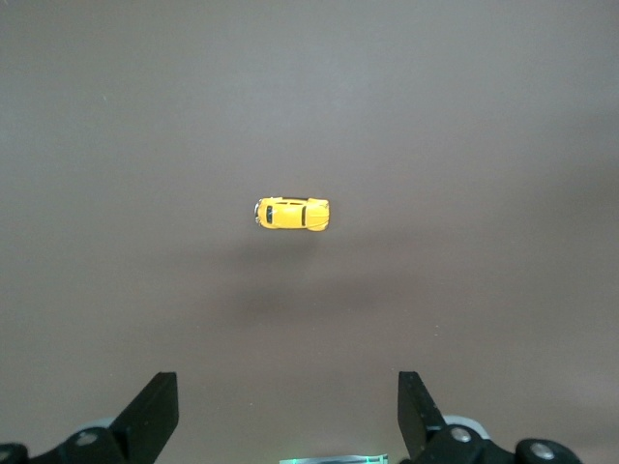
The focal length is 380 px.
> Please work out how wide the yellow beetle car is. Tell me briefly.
It measures about 44 mm.
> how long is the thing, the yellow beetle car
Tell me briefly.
Best guess, 111 mm.
